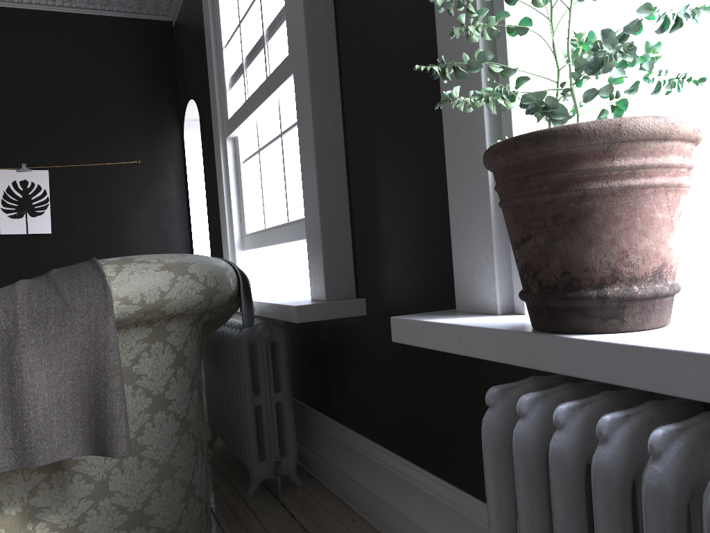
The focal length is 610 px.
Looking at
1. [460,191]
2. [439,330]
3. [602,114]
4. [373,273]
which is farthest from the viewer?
[373,273]

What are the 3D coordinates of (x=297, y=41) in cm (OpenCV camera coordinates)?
(-23, -97, 252)

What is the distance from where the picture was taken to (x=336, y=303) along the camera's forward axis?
240 cm

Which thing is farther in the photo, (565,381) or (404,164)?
(404,164)

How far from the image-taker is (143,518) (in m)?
2.02

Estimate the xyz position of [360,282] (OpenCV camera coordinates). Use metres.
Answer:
(0.02, 0.01, 2.48)

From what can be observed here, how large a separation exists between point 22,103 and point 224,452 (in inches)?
152

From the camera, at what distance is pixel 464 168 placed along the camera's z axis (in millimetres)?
1523

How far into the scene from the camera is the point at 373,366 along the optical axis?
2.44m

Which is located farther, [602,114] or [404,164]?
[404,164]

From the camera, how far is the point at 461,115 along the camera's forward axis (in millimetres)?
1519

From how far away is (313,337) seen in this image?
304cm

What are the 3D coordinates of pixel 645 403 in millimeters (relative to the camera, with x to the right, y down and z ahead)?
(430, 185, 912)

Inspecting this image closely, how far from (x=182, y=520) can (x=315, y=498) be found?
2.60ft

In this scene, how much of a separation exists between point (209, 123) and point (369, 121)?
9.53ft

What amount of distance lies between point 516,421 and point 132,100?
5654mm

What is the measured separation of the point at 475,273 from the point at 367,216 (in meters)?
0.92

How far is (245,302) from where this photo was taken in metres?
2.35

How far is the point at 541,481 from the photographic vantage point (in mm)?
1025

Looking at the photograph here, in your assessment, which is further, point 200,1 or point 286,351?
point 200,1

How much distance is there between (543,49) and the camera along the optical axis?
1.54m

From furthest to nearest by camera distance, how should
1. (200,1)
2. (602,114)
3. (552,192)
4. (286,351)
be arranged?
(200,1), (286,351), (602,114), (552,192)

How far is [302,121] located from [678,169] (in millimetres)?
1777
